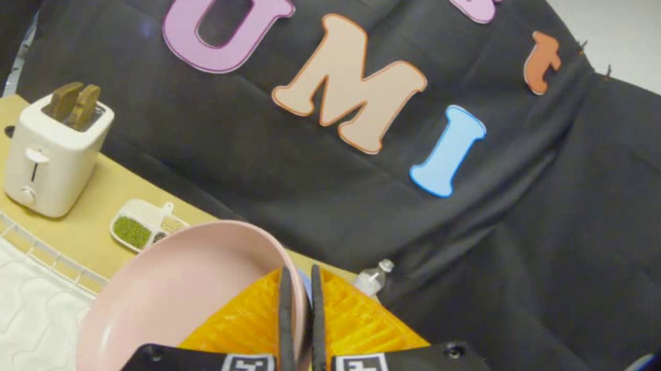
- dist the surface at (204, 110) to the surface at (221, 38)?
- 20.8 centimetres
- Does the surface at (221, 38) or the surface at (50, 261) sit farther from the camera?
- the surface at (221, 38)
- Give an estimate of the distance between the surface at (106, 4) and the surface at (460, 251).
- 134.6 centimetres
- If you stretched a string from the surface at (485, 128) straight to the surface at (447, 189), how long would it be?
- 24.8 centimetres
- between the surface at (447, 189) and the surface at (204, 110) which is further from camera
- the surface at (447, 189)
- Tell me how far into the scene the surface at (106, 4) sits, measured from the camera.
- 50.0 centimetres
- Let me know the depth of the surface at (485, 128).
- 87.4 centimetres
